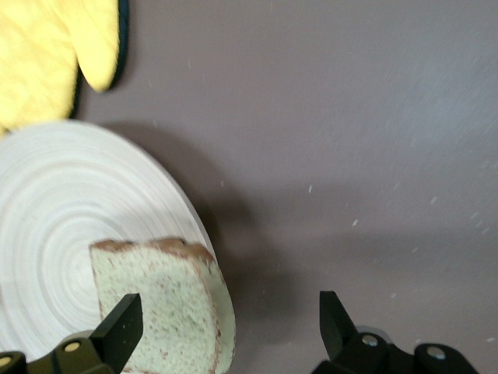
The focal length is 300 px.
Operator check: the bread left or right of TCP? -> left
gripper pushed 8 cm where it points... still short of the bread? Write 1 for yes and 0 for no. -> 0
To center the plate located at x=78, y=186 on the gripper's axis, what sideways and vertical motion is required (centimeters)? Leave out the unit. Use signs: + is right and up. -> [-15.3, 4.7]
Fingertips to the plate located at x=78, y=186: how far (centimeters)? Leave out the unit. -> 20.7
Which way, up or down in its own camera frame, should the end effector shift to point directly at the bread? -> down
